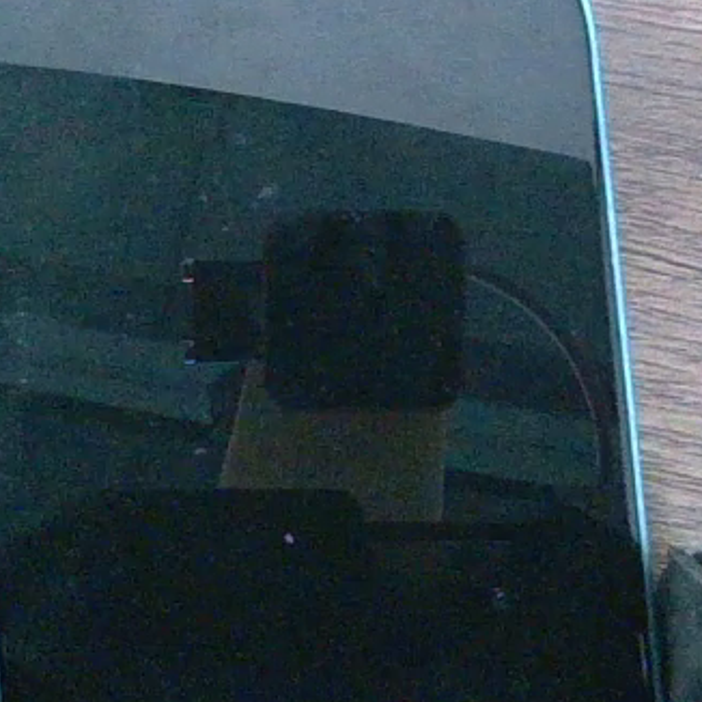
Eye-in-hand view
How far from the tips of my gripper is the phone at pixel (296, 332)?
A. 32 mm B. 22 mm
A. 32 mm
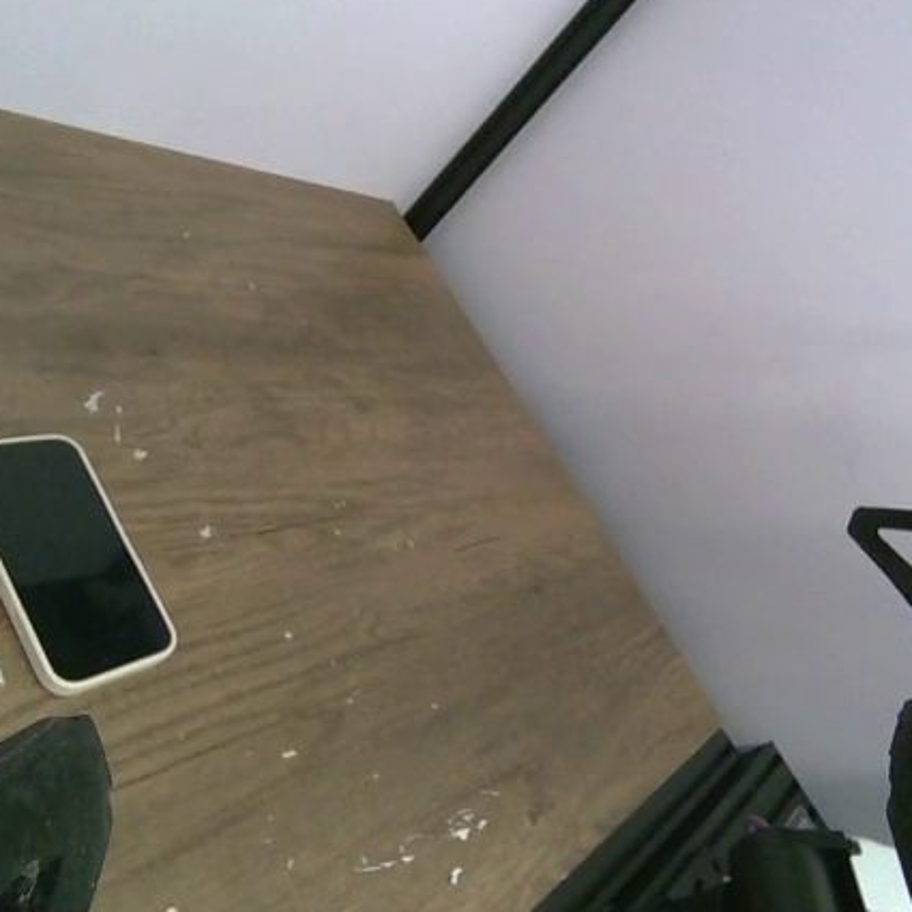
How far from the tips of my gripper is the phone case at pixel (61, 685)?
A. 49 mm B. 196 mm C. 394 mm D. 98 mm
C. 394 mm
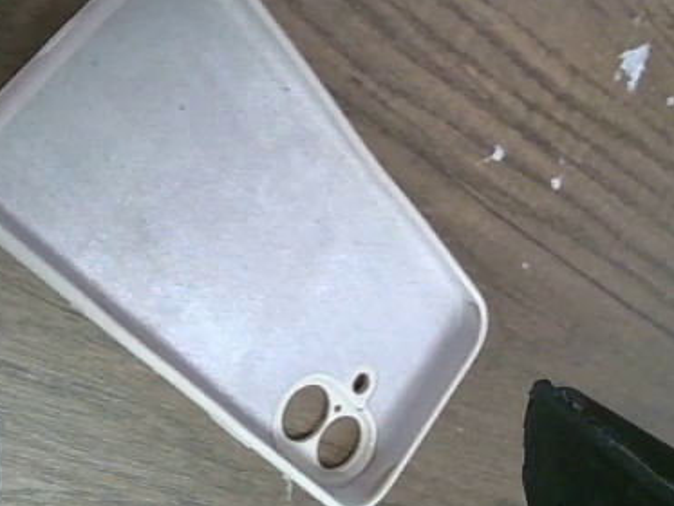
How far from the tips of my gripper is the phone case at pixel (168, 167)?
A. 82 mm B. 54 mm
A. 82 mm
